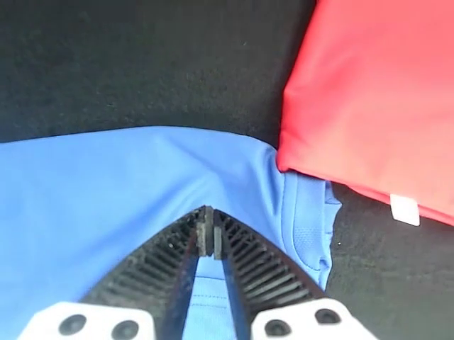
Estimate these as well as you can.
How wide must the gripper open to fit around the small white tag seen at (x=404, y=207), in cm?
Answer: 1.6
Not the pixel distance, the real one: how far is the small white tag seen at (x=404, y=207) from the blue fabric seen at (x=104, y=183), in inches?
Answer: 7.1
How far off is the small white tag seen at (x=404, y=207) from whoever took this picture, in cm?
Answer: 19.1
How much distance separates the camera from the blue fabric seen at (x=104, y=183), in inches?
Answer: 7.9
